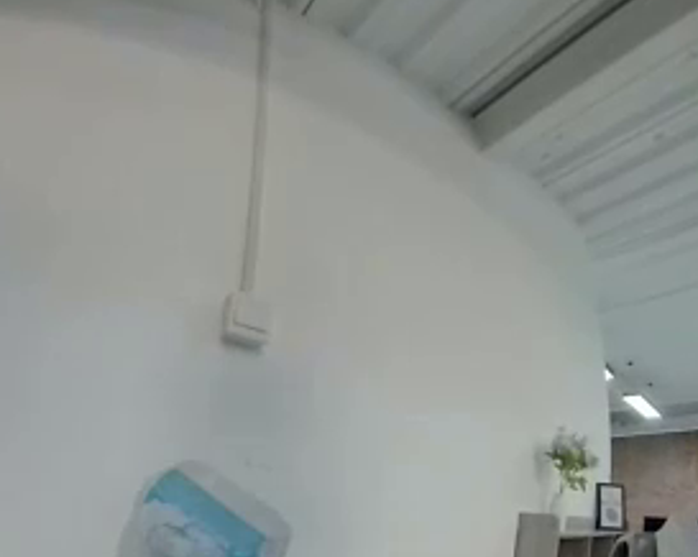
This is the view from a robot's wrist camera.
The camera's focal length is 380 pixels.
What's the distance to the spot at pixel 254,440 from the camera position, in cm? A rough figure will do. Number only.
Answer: 65
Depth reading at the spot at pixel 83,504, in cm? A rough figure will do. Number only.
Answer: 42
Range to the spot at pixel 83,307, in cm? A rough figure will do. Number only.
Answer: 55
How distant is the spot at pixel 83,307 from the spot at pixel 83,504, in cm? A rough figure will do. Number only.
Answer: 34
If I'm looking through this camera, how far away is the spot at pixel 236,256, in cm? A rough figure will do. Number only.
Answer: 79
